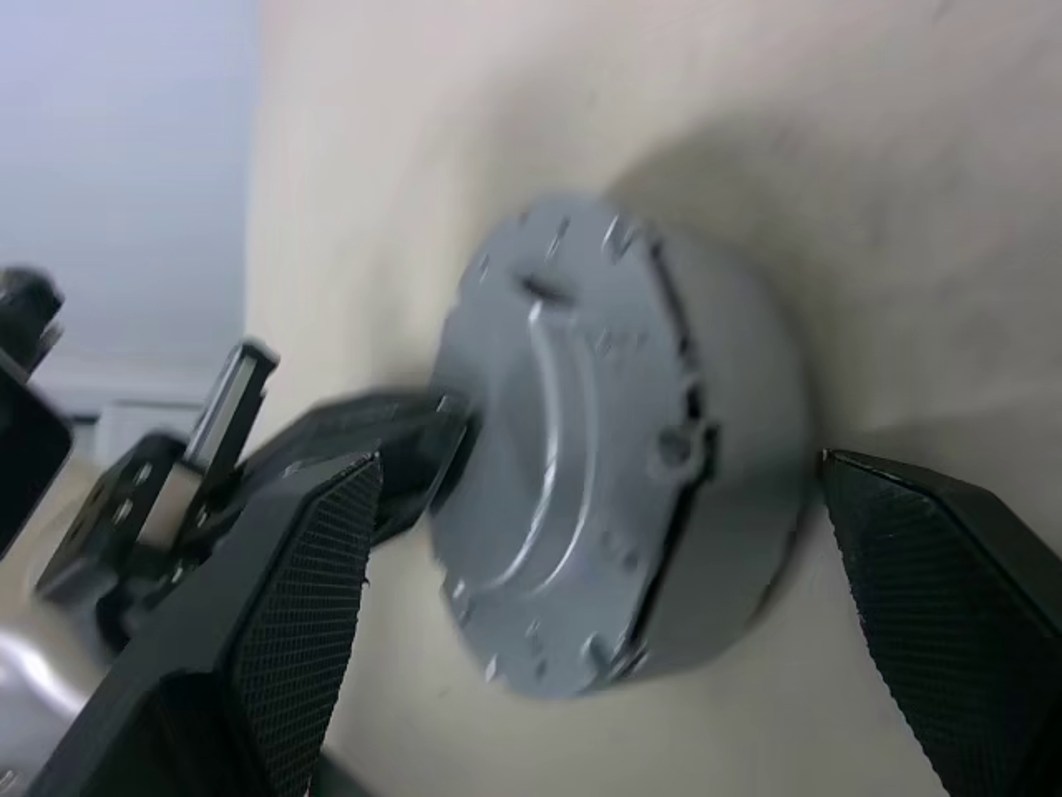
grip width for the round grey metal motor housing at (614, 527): 2.4 inches
